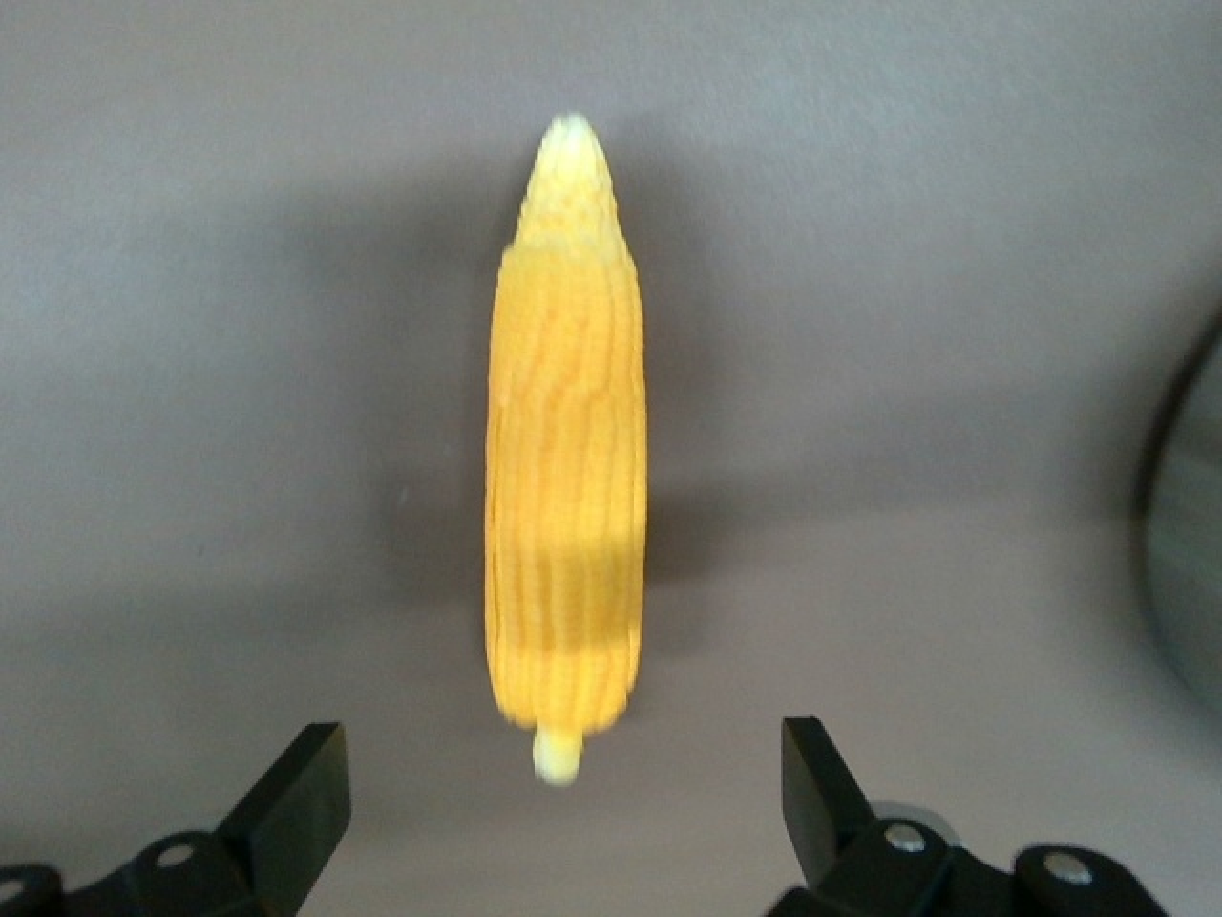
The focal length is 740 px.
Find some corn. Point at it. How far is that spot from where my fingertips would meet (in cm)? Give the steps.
Where the fingertips would meet: pixel (567, 730), depth ≈ 16.4 cm
Corn: pixel (566, 363), depth ≈ 19.2 cm
Ahead = object depth − fingertip depth = 19.2 − 16.4 = 2.8 cm
Right of the fingertips ≈ -0.2 cm
Down from the fingertips ≈ -8.5 cm
Distance = √(ahead² + right² + down²) = √(2.8² + (-0.2)² + (-8.5)²) = 9.0 cm
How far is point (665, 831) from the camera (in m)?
0.30
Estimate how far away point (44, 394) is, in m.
0.25
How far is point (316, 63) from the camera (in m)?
0.21
